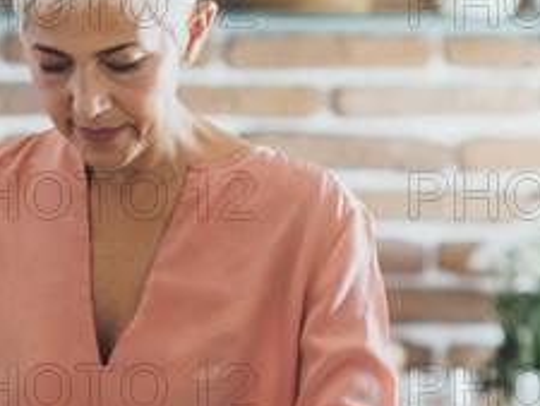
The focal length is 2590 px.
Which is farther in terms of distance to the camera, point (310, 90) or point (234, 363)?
point (310, 90)

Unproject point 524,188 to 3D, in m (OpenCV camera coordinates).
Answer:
(0.43, -0.02, 4.36)

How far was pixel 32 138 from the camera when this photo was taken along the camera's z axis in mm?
2772

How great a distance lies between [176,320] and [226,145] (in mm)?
212

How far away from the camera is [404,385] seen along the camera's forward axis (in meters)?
4.19

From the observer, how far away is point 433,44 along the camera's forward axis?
436cm

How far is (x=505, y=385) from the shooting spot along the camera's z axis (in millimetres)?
4213

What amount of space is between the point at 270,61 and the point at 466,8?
335 mm

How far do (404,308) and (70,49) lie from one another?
6.19 feet

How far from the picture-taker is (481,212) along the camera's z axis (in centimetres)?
434

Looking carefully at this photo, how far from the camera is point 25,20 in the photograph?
2518 millimetres

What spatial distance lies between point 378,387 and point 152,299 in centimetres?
25

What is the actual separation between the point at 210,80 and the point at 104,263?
160cm

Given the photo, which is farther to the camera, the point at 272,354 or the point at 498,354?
the point at 498,354

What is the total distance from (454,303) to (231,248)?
1.72 m

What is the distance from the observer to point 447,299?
4.33m

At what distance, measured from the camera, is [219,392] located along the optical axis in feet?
8.54

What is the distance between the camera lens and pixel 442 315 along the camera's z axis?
14.2ft

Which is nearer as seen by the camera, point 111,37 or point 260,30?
point 111,37

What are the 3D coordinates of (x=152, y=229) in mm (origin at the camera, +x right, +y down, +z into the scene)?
(-123, 27, 2700)

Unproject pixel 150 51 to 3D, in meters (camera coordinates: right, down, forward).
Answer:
(-0.12, -0.15, 2.54)
